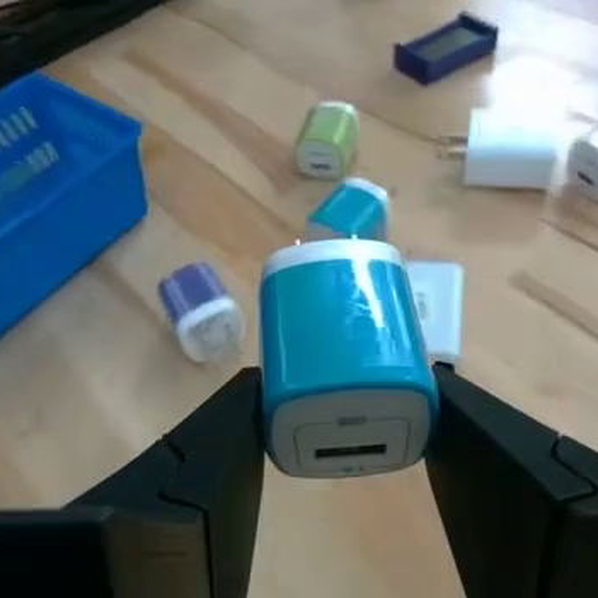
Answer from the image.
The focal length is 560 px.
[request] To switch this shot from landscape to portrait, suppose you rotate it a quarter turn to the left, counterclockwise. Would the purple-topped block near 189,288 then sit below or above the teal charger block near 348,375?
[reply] Below.
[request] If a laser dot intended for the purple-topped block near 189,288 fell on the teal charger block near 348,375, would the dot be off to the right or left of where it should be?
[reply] Right.
